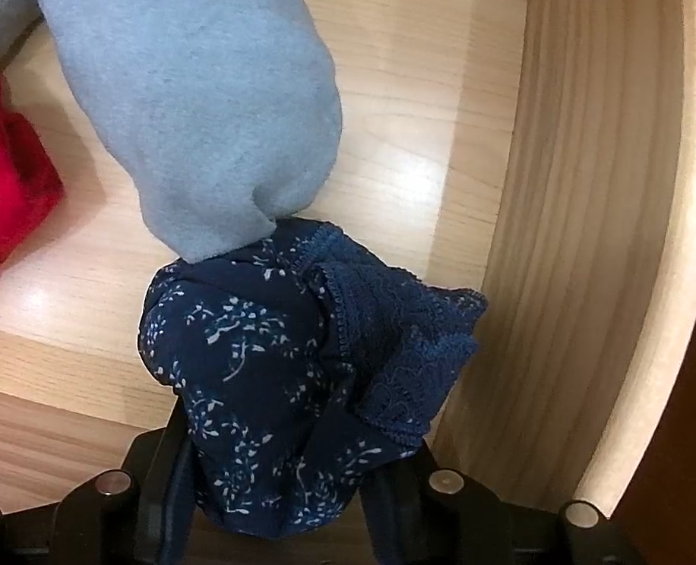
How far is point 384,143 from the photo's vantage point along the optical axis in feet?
0.41

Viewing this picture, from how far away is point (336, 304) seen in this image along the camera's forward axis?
0.10 m

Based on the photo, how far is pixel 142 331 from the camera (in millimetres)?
98

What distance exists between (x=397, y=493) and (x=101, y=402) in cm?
10.0

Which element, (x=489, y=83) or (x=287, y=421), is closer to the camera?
(x=287, y=421)

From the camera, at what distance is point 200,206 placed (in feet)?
0.29

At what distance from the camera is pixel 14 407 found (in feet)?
0.40

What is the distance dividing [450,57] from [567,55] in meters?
0.04

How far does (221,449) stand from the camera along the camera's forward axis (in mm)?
84

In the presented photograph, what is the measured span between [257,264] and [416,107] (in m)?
0.07

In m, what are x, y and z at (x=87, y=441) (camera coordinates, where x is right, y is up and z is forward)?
(-0.078, -0.050, 0.123)

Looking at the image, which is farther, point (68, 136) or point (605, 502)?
point (68, 136)

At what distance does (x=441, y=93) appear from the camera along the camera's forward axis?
12.4 centimetres

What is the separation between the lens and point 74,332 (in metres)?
0.12

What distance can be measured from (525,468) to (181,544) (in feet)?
0.25

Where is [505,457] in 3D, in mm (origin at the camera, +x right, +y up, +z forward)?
(41, -44, 110)

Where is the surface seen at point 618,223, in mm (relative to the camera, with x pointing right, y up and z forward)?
(55, 11, 83)

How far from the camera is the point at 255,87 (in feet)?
0.27

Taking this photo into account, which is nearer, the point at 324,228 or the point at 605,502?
the point at 605,502

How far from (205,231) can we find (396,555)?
72 millimetres

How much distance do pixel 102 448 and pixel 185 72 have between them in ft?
0.36
